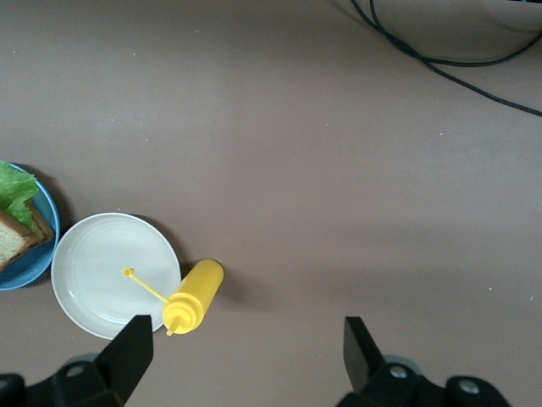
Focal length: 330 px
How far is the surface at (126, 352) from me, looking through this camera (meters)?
0.123m

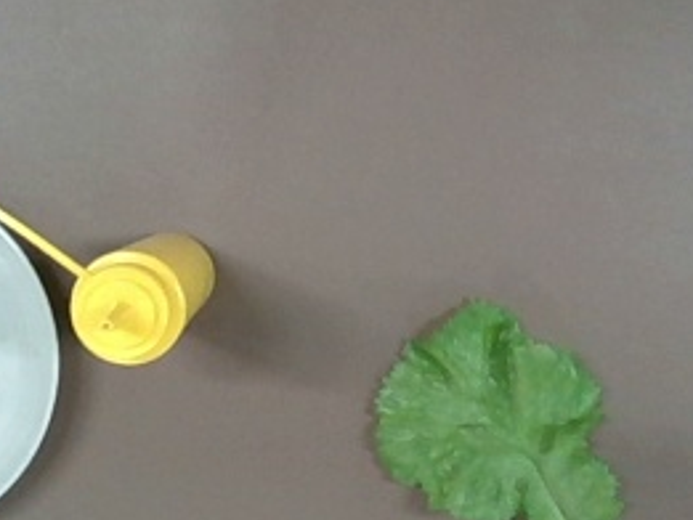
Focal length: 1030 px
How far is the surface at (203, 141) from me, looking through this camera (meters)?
0.561m

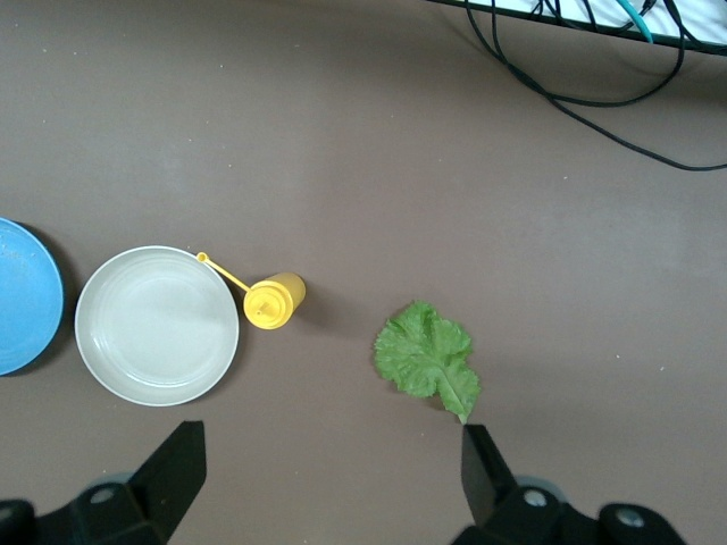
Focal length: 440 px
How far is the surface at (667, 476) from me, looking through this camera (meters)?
0.601m

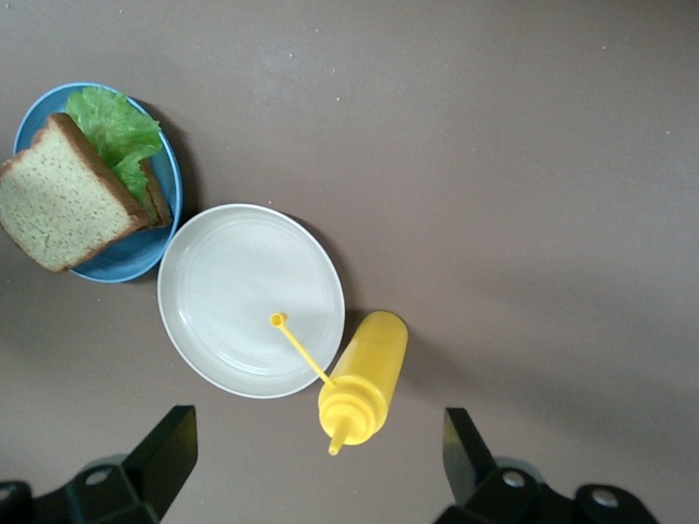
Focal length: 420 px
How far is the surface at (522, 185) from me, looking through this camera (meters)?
0.357m

